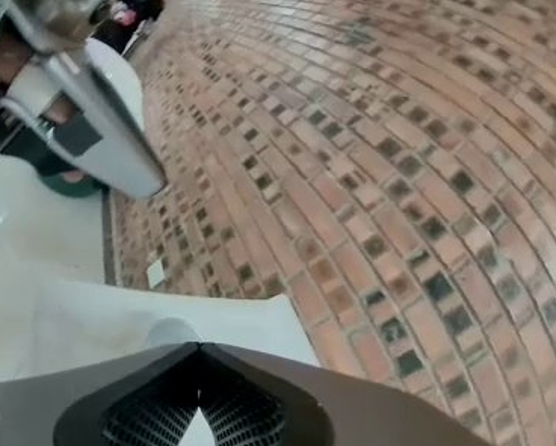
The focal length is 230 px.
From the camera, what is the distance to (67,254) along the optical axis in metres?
0.782

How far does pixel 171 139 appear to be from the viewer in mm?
1011

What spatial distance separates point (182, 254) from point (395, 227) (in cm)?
64.7

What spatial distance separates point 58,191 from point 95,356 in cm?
136.8

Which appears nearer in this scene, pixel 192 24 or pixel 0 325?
pixel 0 325

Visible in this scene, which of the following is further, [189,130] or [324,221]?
[189,130]

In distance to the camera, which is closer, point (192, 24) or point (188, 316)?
point (188, 316)

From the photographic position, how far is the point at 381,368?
430 millimetres

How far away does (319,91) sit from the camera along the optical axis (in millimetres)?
702

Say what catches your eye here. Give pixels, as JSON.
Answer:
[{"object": "cup", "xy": [165, 336]}]

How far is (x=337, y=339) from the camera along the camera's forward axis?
483mm

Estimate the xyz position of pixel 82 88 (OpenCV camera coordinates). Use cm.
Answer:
(-7.9, -6.2, 6.6)

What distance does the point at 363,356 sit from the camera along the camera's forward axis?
1.483 ft

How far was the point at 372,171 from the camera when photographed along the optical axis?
0.564 m

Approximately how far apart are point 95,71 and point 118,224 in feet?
3.969

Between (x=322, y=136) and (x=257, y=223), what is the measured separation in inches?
12.04

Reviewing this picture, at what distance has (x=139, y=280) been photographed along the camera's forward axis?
32.13 inches

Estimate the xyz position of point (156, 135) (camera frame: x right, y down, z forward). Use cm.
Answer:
(-65.4, -51.3, 110.9)
